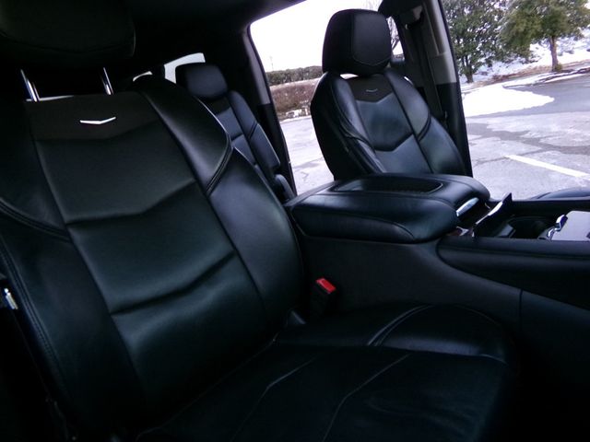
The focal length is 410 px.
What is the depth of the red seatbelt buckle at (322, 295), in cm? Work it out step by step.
Edges: (323, 277), (320, 317)
Real size ≈ 8.8 cm
Size in the image = √((323 − 320)² + (317 − 277)²) = 40 px
Depth = focal length × real size ÷ size in the image = 410 × 8.8 ÷ 40 = 90.2 cm
